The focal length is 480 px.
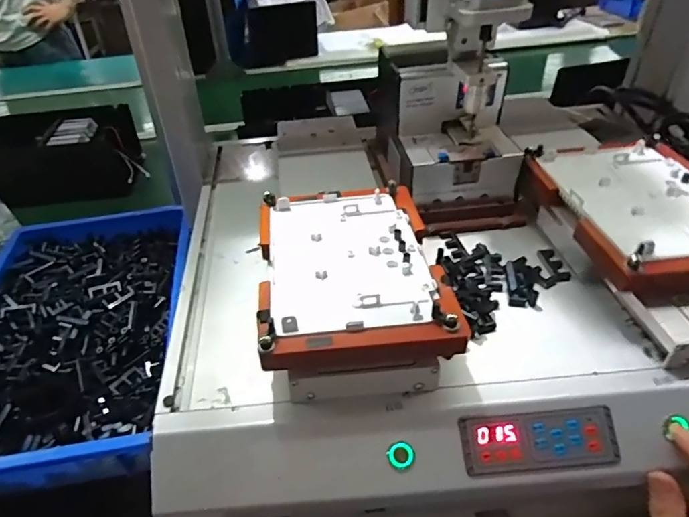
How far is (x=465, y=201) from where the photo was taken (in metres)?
0.57

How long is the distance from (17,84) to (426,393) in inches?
83.07

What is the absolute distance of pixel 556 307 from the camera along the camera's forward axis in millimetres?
477

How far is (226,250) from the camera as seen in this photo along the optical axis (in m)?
0.56

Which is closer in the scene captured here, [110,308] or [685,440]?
[685,440]

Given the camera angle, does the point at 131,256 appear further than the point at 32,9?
No

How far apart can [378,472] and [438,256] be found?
233mm

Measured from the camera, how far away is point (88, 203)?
1.00 meters

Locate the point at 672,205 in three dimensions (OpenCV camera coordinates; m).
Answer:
(0.310, -0.051, 0.489)

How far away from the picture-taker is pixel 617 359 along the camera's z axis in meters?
0.43

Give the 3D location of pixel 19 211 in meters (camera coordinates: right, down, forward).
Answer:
(-0.684, -0.099, 0.937)

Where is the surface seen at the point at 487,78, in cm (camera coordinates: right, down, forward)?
(13.9, -17.8, 48.9)

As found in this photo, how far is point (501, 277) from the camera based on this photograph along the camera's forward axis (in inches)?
19.69

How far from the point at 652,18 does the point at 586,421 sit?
0.59 m

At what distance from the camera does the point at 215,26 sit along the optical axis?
1.44 metres

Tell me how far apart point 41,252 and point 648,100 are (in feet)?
2.97

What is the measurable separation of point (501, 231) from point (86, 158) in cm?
85.8

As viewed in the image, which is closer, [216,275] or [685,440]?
[685,440]

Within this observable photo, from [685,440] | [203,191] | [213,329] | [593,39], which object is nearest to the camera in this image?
[685,440]

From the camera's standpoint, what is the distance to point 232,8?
148.6cm

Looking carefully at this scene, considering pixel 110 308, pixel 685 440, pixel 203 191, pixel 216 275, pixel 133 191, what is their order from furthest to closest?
1. pixel 133 191
2. pixel 203 191
3. pixel 110 308
4. pixel 216 275
5. pixel 685 440

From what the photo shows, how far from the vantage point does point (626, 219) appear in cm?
47.2

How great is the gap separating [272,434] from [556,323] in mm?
278
